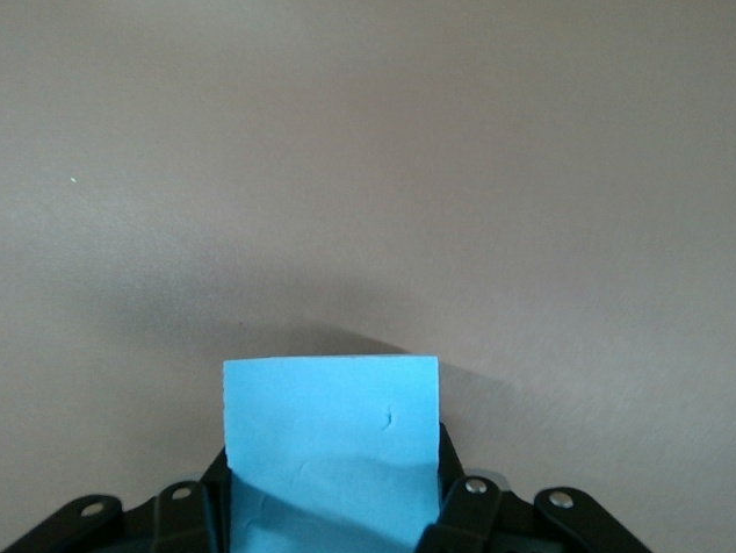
Q: how far away is the surface at (317,322) from the light blue block seen at (332,440)
I need it in inches.
A: about 3.2 inches
Q: Estimate how far from the lens the surface at (620,380) is. I need it in inches.
A: about 7.2 inches
Q: Is the surface at (684,396) set back farther from the camera than the light blue block seen at (332,440)?
A: yes
Q: Please tell me the depth of the surface at (216,93) as seen from the camera. I need it in inches.
A: about 8.6 inches
